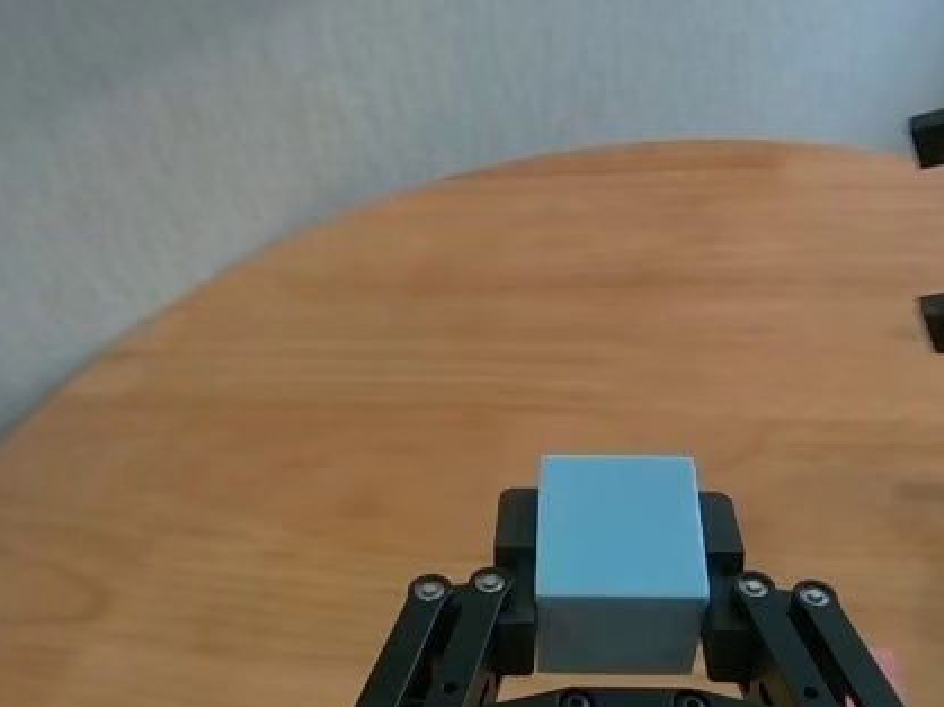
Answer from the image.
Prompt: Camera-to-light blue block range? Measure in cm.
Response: From where the picture was taken, the light blue block is about 14.7 centimetres away.

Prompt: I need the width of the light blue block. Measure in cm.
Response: The light blue block is approximately 2.8 centimetres in width.

